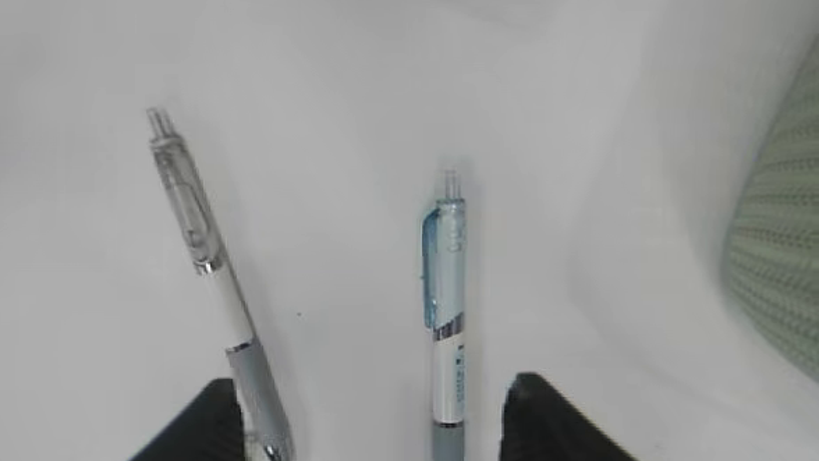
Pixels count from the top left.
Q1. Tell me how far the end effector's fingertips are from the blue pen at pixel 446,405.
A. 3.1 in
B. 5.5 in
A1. B. 5.5 in

